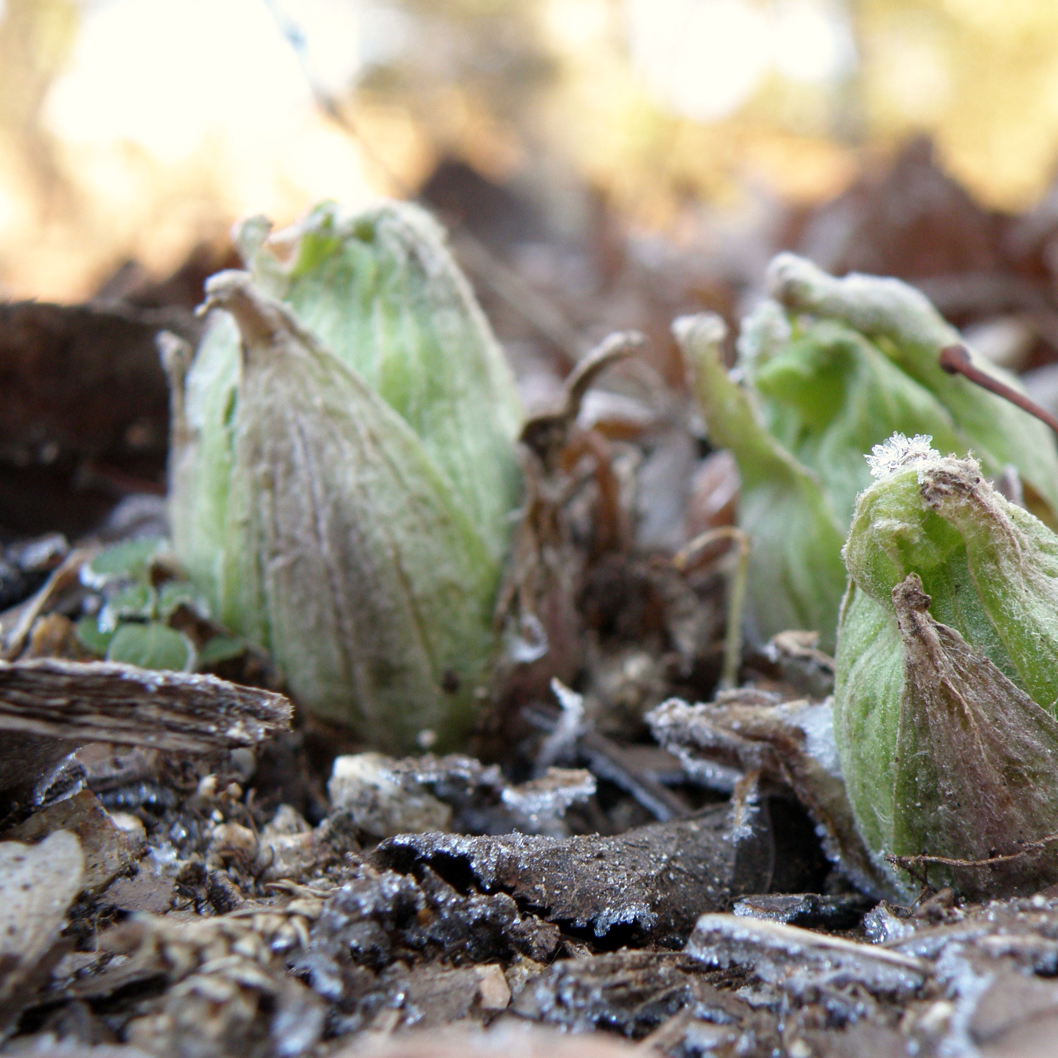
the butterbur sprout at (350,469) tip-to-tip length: 5.8 cm
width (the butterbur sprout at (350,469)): 3.6 cm
